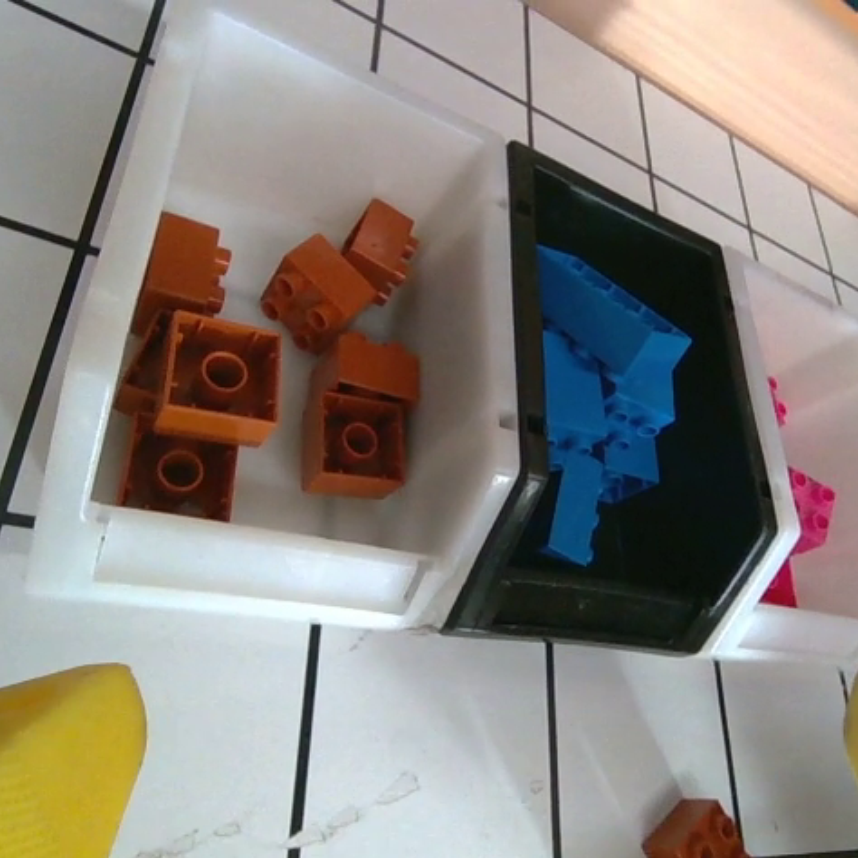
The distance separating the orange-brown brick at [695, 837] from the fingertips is 232 millimetres.
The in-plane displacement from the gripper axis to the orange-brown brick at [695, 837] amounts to 81 millimetres to the right and 188 millimetres down.
